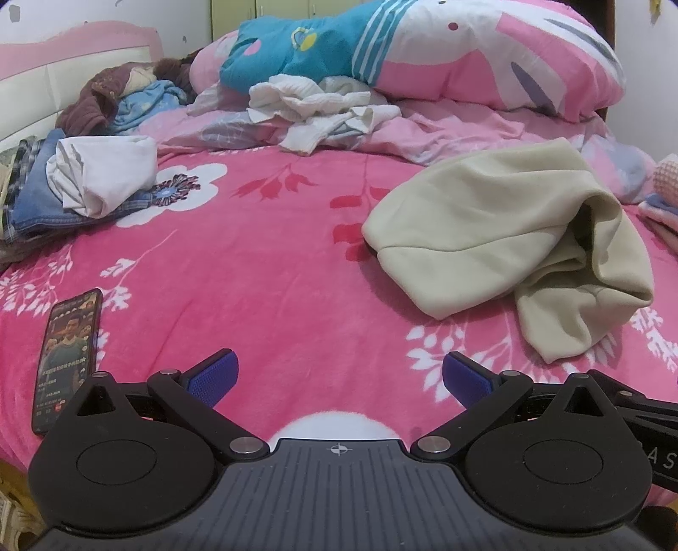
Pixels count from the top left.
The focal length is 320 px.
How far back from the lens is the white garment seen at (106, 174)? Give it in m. 0.364m
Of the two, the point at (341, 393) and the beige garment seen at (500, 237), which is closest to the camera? The point at (341, 393)
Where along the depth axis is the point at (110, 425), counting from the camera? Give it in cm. 5.7cm
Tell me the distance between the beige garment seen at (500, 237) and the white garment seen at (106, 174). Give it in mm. 528mm
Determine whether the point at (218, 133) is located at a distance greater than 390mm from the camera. Yes
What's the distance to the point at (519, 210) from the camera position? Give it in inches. 10.3in
